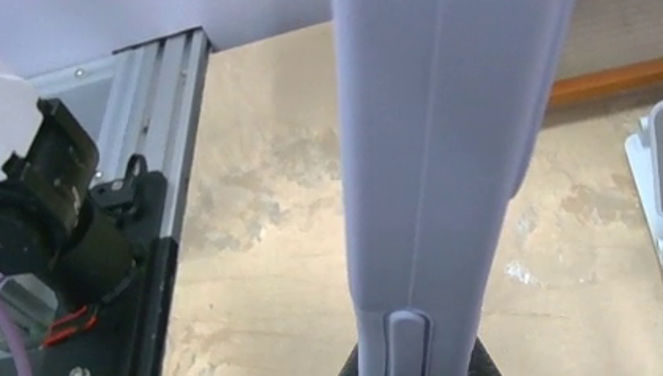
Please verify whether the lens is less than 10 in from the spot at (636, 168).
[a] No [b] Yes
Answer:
a
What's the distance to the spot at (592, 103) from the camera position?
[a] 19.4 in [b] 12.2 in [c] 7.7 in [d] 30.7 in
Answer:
a
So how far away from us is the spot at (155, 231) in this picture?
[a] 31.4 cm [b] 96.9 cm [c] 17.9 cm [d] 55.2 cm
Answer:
d
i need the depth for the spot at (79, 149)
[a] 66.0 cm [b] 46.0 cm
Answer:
b
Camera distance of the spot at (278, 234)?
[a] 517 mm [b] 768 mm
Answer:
a
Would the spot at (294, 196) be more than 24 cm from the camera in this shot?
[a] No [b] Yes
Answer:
b
